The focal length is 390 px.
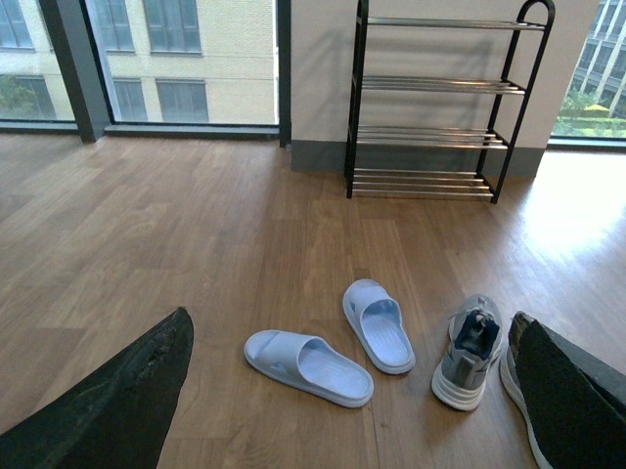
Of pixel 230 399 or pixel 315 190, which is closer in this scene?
pixel 230 399

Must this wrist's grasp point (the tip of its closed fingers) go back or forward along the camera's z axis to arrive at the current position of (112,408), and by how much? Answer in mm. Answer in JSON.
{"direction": "back", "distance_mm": 34}

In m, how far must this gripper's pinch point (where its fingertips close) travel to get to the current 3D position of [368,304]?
0.683

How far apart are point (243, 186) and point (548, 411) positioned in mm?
1308

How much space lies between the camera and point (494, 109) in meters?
1.303

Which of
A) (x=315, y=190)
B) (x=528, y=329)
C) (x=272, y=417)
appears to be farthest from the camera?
(x=315, y=190)

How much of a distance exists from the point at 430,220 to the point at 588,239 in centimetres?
43.5

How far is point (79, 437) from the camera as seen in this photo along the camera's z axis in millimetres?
60

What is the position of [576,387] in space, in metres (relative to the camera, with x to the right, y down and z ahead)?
(0.051, 0.029, 0.075)

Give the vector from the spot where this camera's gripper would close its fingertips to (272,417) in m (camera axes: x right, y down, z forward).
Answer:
(-0.073, 0.260, 0.514)

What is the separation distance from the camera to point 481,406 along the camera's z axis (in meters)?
0.646

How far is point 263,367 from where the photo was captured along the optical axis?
0.672 m

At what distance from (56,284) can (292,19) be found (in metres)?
0.983

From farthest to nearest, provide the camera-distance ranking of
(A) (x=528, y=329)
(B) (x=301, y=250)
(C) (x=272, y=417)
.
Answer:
(B) (x=301, y=250) → (C) (x=272, y=417) → (A) (x=528, y=329)

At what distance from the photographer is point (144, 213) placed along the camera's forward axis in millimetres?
1171

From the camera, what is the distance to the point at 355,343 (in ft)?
2.475

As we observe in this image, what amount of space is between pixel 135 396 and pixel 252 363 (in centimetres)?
64.5

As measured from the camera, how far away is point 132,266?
94.3 centimetres

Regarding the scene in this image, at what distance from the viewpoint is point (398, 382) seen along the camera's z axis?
2.237 feet

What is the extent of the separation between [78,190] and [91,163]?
0.779 ft

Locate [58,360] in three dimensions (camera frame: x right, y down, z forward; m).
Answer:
(-0.457, 0.216, 0.695)

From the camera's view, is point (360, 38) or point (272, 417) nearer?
point (272, 417)

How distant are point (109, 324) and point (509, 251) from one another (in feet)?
3.173

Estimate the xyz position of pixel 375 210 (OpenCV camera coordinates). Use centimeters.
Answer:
(19.3, -9.1, 120.9)

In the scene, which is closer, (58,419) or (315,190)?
(58,419)

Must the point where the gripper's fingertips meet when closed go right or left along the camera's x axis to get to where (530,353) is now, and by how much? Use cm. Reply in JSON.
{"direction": "right", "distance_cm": 4.1}

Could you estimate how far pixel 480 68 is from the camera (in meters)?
1.227
